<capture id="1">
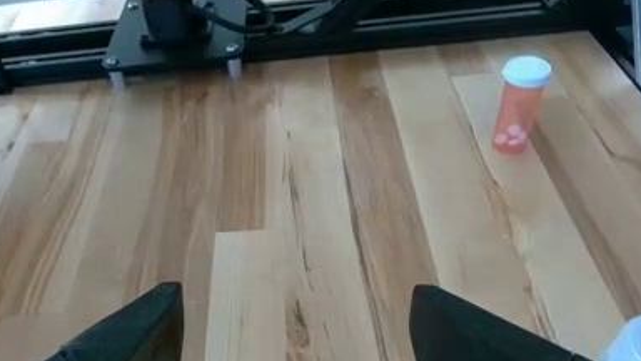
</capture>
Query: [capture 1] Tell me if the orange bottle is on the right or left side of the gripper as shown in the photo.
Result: Right
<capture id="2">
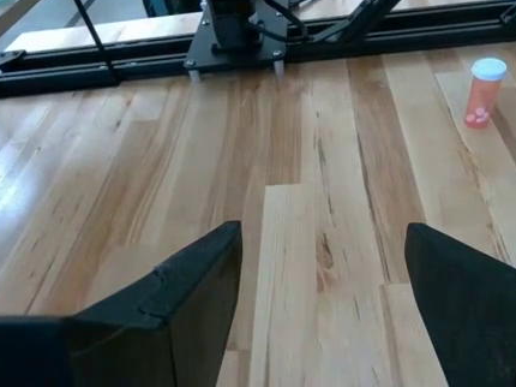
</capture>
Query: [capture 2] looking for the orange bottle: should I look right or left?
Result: Right
